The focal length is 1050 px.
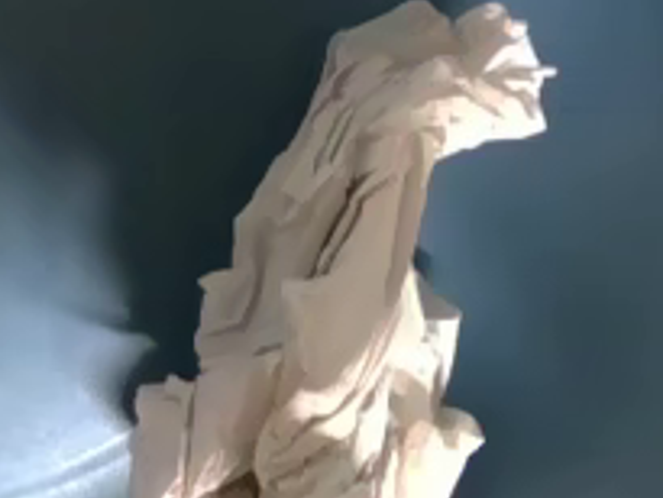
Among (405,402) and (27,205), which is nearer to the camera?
(405,402)

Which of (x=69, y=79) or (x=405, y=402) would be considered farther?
(x=69, y=79)

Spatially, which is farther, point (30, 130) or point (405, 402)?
point (30, 130)

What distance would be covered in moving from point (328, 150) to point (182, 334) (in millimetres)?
48

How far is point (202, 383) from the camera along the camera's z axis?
0.390 feet

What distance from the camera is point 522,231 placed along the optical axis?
5.60 inches

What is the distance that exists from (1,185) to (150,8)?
3.2 cm

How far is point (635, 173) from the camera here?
0.13 m

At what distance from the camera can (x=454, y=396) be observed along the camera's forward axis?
0.14 m

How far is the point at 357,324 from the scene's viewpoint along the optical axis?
0.376ft

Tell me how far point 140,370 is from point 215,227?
2.3 cm

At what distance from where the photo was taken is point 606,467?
0.13m

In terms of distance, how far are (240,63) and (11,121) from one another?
0.03 metres

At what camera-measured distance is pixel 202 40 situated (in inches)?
5.83

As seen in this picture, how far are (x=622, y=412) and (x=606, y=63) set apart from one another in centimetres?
4.4

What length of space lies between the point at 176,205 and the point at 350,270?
45 millimetres

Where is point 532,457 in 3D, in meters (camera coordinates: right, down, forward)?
(0.025, 0.026, 0.134)

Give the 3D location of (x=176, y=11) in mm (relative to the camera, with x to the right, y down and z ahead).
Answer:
(-22, -33, 147)

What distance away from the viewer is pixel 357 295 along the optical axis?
0.376 ft

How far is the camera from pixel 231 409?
0.375 ft

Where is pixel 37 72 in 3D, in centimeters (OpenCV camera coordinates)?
(-4.0, -2.4, 14.4)
